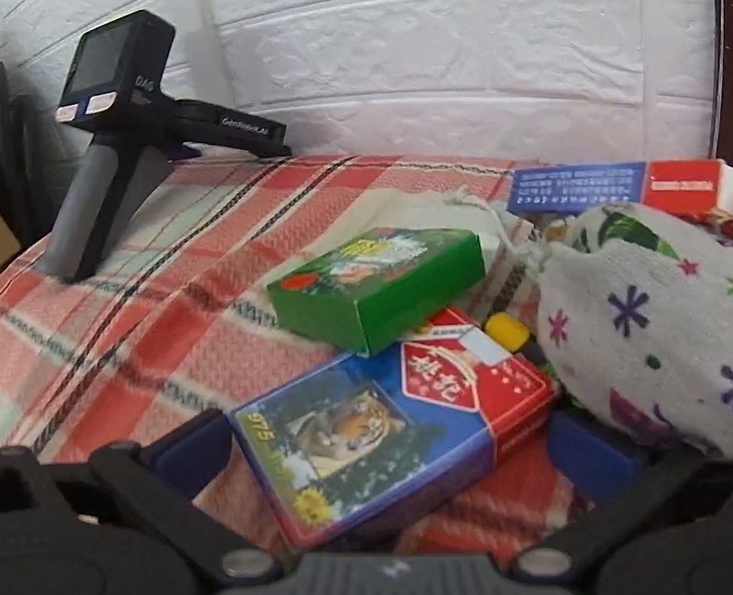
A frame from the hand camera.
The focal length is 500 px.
Operator: Would pixel column 707, row 205 be more than 0.072m from the camera in this shot? Answer yes or no.
Robot: yes
Operator: Next: pixel column 240, row 441 or pixel column 80, row 60, which is closer to the camera?
Robot: That would be pixel column 240, row 441.
Operator: When you look at this photo, can you tell me which of the two, pixel column 36, row 405 or pixel column 121, row 235, is positioned farther away from the camera that took it?
Robot: That would be pixel column 121, row 235.
Operator: If I'm looking through this camera, how far away is pixel column 249, row 389?
Robot: It's about 0.182m away.
